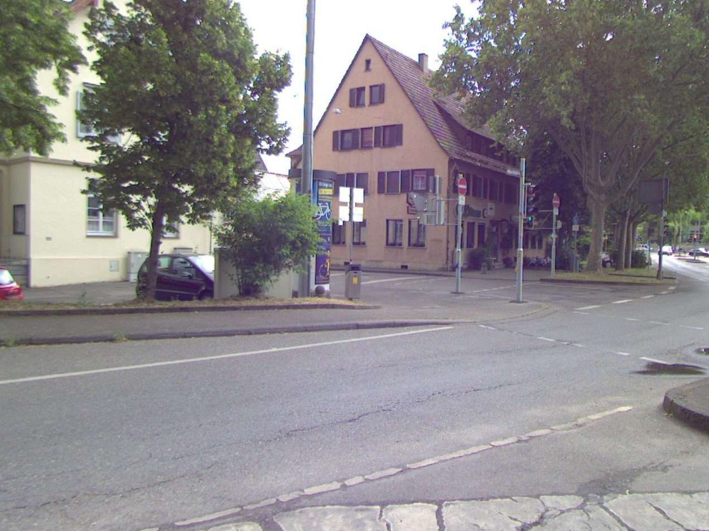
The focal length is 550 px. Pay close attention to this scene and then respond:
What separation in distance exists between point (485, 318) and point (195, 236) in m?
18.0

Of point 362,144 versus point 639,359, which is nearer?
point 639,359

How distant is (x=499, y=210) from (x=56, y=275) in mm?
28041

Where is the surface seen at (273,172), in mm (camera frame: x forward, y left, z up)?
(47895, 6901, 7742)

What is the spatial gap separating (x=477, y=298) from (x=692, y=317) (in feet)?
18.5

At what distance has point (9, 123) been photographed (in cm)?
1303

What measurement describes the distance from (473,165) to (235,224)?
25802mm

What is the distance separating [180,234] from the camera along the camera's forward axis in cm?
2538

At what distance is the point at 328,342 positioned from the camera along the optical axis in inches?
334

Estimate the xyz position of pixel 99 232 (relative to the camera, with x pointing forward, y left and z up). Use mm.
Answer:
(22880, 10253, 1291)

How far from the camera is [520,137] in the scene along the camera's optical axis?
3568cm

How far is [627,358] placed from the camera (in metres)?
7.65

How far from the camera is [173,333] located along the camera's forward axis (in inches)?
339

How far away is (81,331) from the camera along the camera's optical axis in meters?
8.23

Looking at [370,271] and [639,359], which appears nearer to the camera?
[639,359]

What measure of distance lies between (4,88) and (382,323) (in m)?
10.6

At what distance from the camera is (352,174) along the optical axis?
35959mm

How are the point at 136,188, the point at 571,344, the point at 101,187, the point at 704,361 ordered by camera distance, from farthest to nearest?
the point at 101,187, the point at 136,188, the point at 571,344, the point at 704,361

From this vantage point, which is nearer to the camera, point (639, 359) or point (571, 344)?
point (639, 359)

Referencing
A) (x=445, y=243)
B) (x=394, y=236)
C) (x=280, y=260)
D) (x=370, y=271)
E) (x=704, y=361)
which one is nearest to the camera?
(x=704, y=361)

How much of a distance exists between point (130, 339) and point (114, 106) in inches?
173

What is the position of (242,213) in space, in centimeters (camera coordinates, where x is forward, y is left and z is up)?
(1216, 241, 109)

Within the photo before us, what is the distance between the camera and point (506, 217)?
1573 inches
